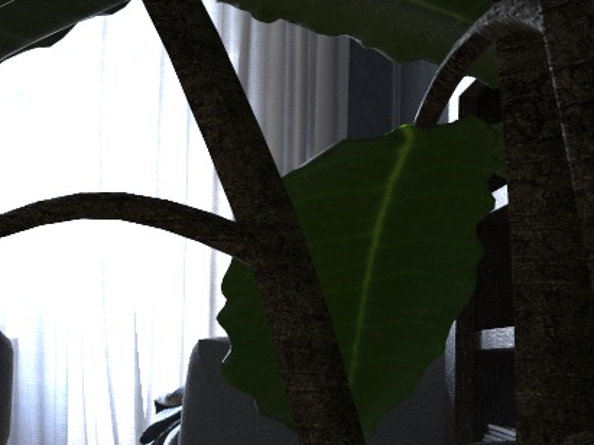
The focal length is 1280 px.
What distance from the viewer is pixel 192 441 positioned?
247 cm

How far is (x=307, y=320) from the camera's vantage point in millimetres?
317

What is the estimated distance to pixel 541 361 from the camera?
0.94 feet

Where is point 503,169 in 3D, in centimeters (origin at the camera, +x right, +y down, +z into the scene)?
(6, -2, 40)

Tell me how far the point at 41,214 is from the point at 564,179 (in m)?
0.12

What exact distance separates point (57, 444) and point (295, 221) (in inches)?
211

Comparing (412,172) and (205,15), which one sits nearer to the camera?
(205,15)

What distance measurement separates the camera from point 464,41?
31 centimetres

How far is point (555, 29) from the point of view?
0.26m

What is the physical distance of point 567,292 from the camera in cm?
29

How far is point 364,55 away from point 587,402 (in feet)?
19.1

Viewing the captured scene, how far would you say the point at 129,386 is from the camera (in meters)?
5.57

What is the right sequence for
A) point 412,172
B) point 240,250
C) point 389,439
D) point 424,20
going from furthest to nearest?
point 389,439 > point 424,20 > point 412,172 > point 240,250

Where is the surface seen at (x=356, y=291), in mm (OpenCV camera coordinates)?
(17, 20, 383)

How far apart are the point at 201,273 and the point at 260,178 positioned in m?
5.40

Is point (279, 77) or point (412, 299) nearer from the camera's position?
point (412, 299)

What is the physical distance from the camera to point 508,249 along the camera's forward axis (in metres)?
2.41

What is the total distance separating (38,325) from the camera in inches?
219

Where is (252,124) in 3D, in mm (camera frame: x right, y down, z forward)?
(-12, -25, 329)

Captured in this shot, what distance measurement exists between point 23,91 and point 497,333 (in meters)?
3.93

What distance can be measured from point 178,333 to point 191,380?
3.21 metres

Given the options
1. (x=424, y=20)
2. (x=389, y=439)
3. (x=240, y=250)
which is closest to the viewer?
(x=240, y=250)
